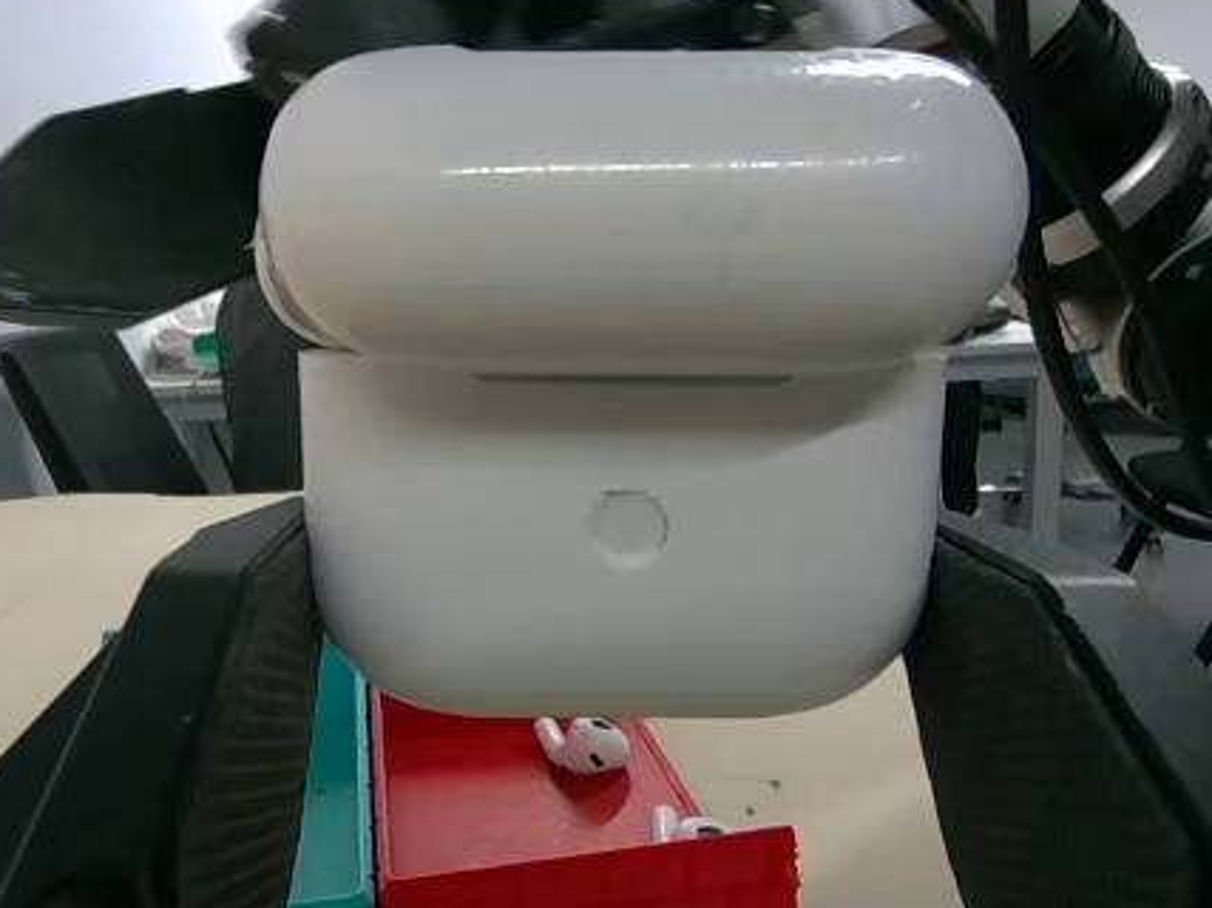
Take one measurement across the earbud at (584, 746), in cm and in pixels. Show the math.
Physical size ≈ 2.5 cm
Edge pixels: (543, 746), (628, 746)
Size in pixels = 628 - 543 = 85 px
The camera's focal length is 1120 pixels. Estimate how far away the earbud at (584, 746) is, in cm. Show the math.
Distance from the camera = focal length × physical size / size in pixels = 1120 × 2.5 / 85 = 32.9 cm
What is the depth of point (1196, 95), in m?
0.275
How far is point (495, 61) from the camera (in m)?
0.078
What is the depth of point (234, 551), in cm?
8.6
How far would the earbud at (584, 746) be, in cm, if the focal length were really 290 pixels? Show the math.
Distance from the camera = focal length × physical size / size in pixels = 290 × 2.5 / 85 = 8.5 cm
